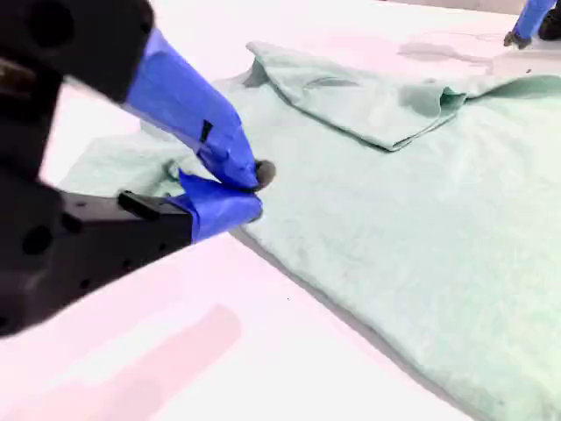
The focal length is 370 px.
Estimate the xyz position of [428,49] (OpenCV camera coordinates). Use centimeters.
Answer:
(8.9, -11.7, 26.5)

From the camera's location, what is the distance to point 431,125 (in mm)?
190

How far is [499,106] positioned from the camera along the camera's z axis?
0.200m

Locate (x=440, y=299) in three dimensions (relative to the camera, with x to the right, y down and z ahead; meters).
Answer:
(0.044, 0.033, 0.120)

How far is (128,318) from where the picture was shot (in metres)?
0.127

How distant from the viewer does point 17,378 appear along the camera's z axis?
115 millimetres

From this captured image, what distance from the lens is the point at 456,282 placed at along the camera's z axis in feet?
0.407

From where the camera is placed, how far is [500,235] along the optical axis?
137 millimetres

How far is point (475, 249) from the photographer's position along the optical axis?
13.3 cm

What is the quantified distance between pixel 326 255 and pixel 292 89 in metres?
0.124

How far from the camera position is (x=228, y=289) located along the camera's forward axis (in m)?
0.133

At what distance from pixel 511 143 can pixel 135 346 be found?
0.177 metres

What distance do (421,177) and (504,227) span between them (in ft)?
0.128

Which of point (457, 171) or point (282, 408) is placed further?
point (457, 171)

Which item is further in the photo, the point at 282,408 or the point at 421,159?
the point at 421,159

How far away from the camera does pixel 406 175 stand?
6.48 inches

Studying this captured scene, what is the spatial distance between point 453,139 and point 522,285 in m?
0.086

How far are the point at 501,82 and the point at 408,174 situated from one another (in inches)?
3.53

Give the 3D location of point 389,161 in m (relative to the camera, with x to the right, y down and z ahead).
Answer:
(0.041, -0.021, 0.173)
